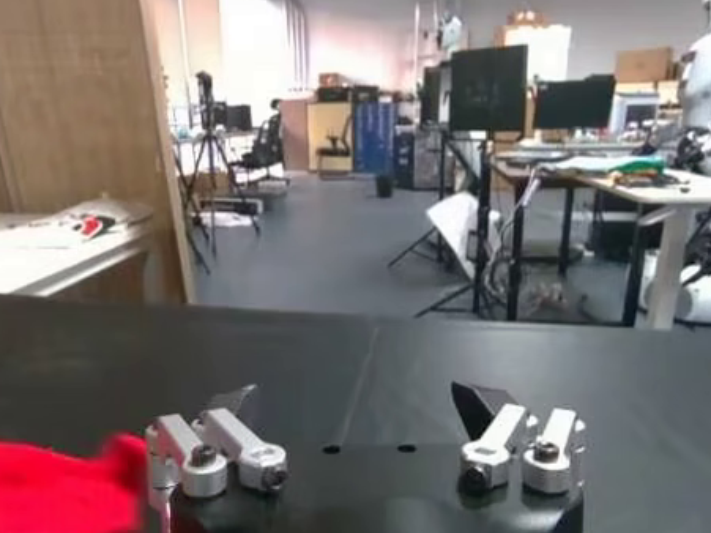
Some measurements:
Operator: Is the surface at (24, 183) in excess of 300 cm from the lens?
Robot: No.
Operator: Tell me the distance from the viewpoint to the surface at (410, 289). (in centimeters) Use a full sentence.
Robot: The camera is separated from the surface at (410, 289) by 310.7 cm.
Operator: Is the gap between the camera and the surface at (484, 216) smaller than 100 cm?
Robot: No.
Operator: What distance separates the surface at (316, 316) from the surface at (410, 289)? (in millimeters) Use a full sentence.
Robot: The actual distance between the surface at (316, 316) and the surface at (410, 289) is close to 2492 mm.
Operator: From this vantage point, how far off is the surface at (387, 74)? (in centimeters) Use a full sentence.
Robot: The range from the camera to the surface at (387, 74) is 674.9 cm.
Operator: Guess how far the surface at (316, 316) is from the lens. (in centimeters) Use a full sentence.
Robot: From the lens, the surface at (316, 316) is about 64.4 cm away.
